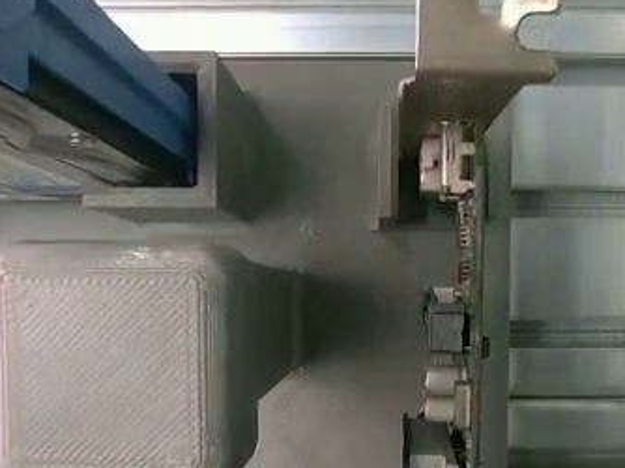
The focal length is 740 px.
ok so pixel (x=485, y=60) and pixel (x=375, y=58), which one is further away from the camera in this shot Answer: pixel (x=375, y=58)
Locate any holder with one point. Answer: (x=388, y=178)
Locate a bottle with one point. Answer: no bottle in view
Find the depth of the gpu at pixel (x=444, y=433). (Unit: m) Answer: around 0.147 m
